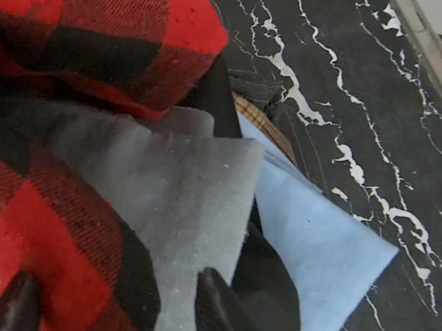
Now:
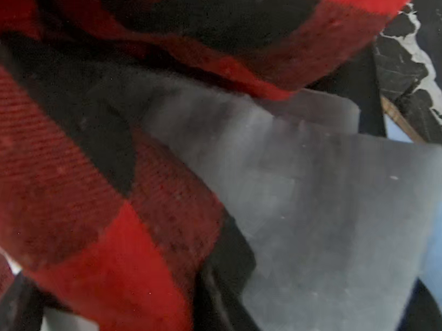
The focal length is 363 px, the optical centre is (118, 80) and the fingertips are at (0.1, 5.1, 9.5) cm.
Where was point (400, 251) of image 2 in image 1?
[231, 219]
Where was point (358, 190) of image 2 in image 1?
[204, 179]
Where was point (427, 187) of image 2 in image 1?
[247, 170]
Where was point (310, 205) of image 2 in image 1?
[174, 196]
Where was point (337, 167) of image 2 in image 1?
[192, 164]
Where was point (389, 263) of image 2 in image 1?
[225, 229]
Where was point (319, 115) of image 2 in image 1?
[185, 126]
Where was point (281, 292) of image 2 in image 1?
[153, 265]
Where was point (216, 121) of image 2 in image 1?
[105, 138]
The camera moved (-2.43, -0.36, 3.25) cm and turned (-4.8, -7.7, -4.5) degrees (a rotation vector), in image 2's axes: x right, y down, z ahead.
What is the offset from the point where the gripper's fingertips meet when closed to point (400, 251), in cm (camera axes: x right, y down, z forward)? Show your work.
Match in image 1: (231, 219)
Lens distortion: small
Corrected for the turn = (231, 219) rotated by (4.8, 7.7, 4.5) degrees = (272, 202)
Disparity in x = 272 − 400 = -128 px
Pixels from centre = 272 − 118 = 154 px
Depth = (focal length × move right − pixels from centre × move ahead) / disparity = (363 × (-2.43) − 154 × 3.25) / (-128) = (-882.09 − 500.5) / (-128) = -1382.59 / (-128) = 10.8 cm
Right of the camera ≈ 8.4 cm
Down from the camera ≈ 4.7 cm
From the fingertips = (right, down, depth) − fingertips = (8.4, 4.7, 10.8) − (0.1, 5.1, 9.5) = (8.3, -0.4, 1.3) cm
Between the fingers? no
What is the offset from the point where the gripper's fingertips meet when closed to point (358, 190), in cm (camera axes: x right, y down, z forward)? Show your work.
Match in image 1: (204, 179)
Lens distortion: small
Corrected for the turn = (204, 179) rotated by (4.8, 7.7, 4.5) degrees = (248, 159)
Disparity in x = 248 − 358 = -110 px
Pixels from centre = 248 − 118 = 130 px
Depth = (focal length × move right − pixels from centre × move ahead) / disparity = (363 × (-2.43) − 130 × 3.25) / (-110) = (-882.09 − 422.5) / (-110) = -1304.59 / (-110) = 11.9 cm
Right of the camera ≈ 7.9 cm
Down from the camera ≈ 3.3 cm
From the fingertips = (right, down, depth) − fingertips = (7.9, 3.3, 11.9) − (0.1, 5.1, 9.5) = (7.8, -1.8, 2.4) cm
Between the fingers? no
